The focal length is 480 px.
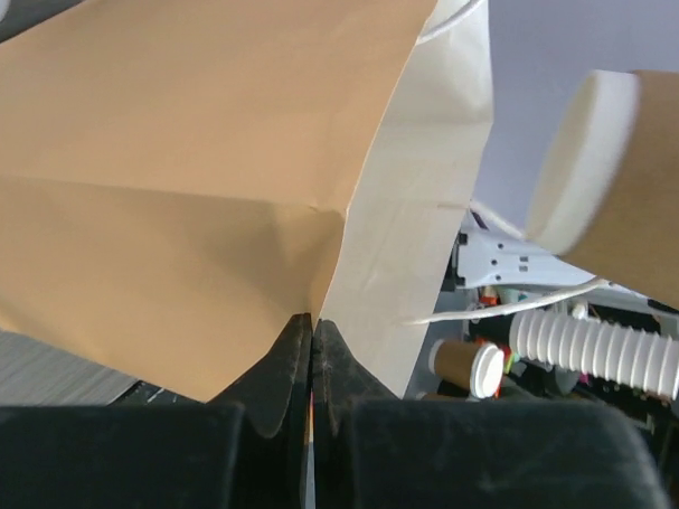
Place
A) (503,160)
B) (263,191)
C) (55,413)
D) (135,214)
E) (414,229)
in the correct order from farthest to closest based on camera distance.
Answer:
(503,160) → (414,229) → (135,214) → (263,191) → (55,413)

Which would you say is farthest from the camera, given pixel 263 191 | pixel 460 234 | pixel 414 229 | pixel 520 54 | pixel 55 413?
pixel 520 54

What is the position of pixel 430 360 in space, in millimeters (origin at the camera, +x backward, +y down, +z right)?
(-833, 182, 154)

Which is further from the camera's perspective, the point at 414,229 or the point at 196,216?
the point at 414,229

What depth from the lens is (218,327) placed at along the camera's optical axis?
162 mm

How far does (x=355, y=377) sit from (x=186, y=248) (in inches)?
3.23

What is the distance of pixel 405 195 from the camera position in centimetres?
27.7

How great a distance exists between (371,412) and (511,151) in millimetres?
812

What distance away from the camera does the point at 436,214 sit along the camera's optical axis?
0.289 m

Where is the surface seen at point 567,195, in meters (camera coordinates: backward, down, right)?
(-0.148, -0.018, 0.069)

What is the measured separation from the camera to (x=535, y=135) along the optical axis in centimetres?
74.2

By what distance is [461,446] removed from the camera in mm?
33

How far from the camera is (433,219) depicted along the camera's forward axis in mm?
289

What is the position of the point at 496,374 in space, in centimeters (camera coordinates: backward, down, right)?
(-80.8, 19.8, 25.9)

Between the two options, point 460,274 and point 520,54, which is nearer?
point 460,274

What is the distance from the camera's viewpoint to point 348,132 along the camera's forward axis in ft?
0.450

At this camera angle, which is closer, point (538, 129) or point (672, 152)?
point (672, 152)

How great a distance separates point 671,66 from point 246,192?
66.1cm

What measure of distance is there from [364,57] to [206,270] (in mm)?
86

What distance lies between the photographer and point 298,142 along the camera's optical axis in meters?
0.139

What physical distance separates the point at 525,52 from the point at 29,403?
710mm

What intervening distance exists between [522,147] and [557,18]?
189mm

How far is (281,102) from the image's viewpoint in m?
0.154
